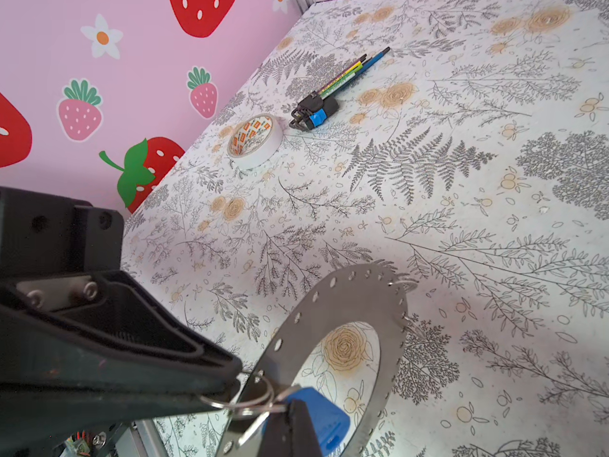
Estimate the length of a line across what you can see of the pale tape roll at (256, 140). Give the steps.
Actual size ≈ 9.3 cm
Edge pixels: (229, 155), (280, 126)
Apparent size = sqrt((280 - 229)^2 + (155 - 126)^2) = 59 px
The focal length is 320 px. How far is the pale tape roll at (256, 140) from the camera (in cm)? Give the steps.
Distance = focal length * actual size / apparent size = 320 * 9.3 / 59 = 50.4 cm
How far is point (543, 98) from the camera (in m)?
0.314
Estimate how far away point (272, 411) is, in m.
0.092
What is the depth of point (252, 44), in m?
0.725
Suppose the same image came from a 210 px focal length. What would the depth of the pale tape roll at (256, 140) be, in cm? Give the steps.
Distance = focal length * actual size / apparent size = 210 * 9.3 / 59 = 33.1 cm
